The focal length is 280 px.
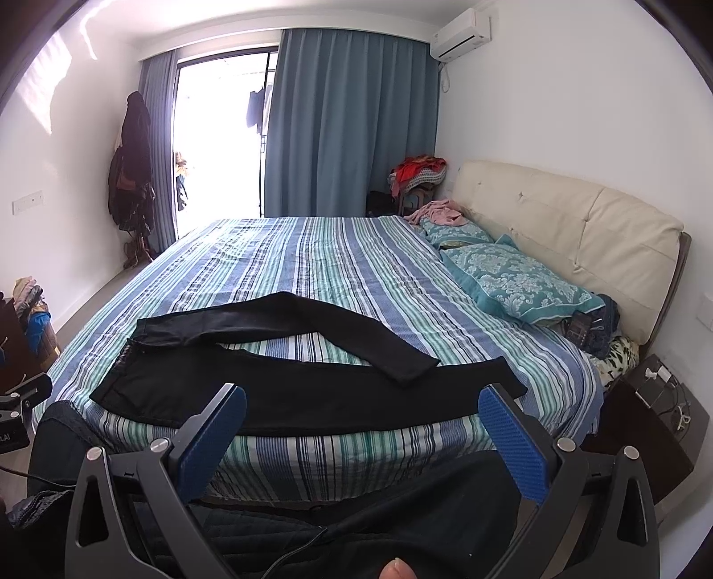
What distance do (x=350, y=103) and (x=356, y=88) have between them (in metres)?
0.181

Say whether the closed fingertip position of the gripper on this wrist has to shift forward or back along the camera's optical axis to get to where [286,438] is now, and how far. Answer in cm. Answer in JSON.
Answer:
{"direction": "forward", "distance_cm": 27.8}

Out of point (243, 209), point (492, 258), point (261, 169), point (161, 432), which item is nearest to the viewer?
point (161, 432)

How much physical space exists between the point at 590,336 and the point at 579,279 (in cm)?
31.6

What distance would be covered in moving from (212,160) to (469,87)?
119.05 inches

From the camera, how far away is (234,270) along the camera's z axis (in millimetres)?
1026

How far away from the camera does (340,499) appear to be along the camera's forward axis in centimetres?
46.4

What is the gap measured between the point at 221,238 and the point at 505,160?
5.991ft

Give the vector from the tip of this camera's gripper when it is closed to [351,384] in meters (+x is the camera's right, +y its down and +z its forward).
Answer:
(-0.019, 0.117, 0.402)

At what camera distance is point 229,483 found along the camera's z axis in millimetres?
393

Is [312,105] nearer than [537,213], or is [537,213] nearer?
[537,213]

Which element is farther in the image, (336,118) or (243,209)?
(243,209)

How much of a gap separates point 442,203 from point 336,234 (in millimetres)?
755

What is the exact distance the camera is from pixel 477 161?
157.9 cm

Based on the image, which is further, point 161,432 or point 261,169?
point 261,169

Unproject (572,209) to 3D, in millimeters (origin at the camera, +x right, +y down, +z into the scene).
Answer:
(894, -412, 849)

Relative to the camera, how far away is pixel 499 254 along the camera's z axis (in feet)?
3.462

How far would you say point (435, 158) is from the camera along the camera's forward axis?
2341 millimetres

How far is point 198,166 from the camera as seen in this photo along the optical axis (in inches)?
107.98

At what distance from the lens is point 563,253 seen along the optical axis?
91.4cm

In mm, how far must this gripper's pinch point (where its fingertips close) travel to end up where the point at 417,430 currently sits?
387

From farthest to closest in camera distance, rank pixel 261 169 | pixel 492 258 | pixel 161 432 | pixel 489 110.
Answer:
pixel 261 169, pixel 489 110, pixel 492 258, pixel 161 432

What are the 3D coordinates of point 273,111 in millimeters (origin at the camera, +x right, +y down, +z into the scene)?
(-832, -1875, 2048)

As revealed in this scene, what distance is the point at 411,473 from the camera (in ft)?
1.494

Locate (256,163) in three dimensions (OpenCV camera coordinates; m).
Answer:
(-1.277, -1.759, 2.869)

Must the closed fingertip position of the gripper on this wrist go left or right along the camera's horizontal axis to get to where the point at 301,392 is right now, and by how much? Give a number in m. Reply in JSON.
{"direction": "left", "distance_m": 0.113}

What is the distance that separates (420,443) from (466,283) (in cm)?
69.4
